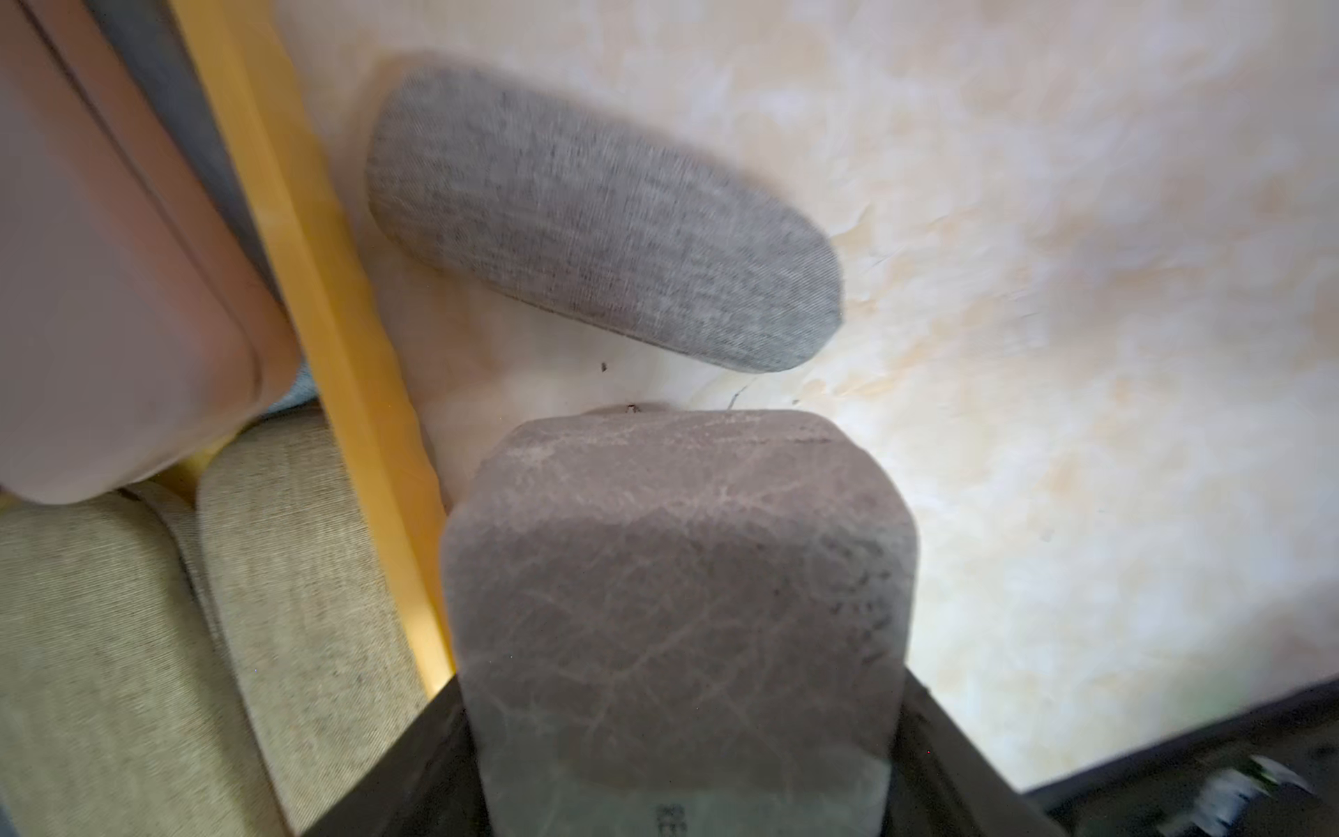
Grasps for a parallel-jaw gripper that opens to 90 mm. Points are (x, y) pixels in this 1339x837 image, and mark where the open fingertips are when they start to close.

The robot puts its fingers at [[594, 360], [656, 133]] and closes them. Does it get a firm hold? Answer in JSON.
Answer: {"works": true}

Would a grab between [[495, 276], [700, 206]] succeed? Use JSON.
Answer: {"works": false, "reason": "too_narrow"}

